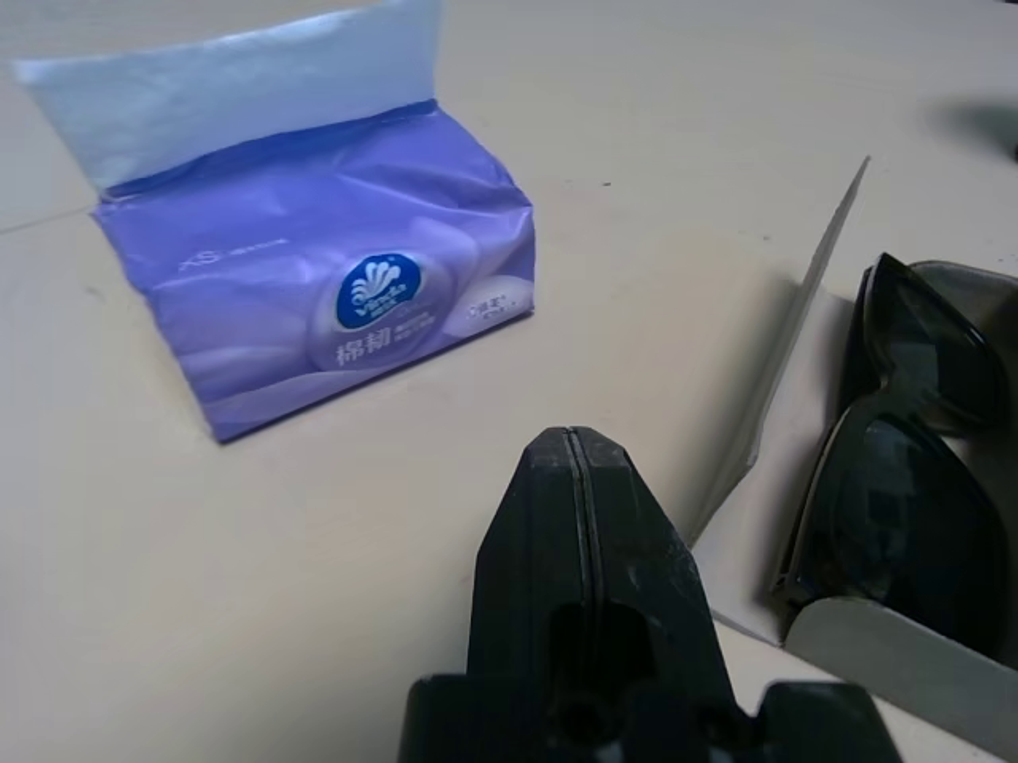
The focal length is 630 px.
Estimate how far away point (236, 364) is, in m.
0.17
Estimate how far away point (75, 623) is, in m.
0.15
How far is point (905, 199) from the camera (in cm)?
29.2
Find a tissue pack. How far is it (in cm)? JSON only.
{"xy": [318, 301], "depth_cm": 17.3}
